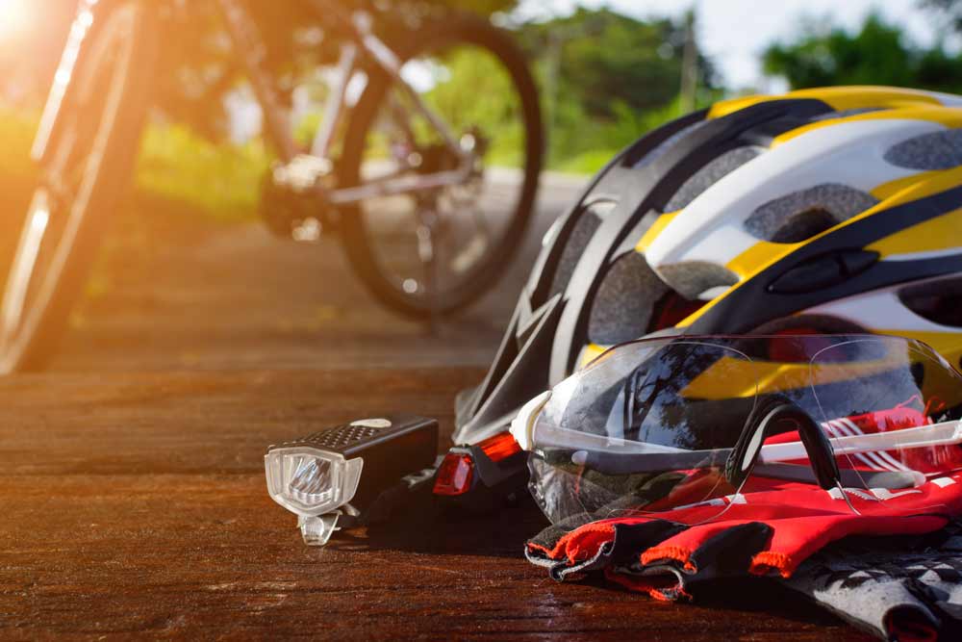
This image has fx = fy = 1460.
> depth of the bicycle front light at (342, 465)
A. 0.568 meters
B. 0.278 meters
A. 0.568 meters
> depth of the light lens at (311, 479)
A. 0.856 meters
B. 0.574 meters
B. 0.574 meters
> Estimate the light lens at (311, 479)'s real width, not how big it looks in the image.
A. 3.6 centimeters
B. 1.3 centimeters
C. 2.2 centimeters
A. 3.6 centimeters
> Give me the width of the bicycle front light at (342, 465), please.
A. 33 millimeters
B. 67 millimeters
A. 33 millimeters
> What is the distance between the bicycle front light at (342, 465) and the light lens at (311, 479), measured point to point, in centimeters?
1.6 centimeters
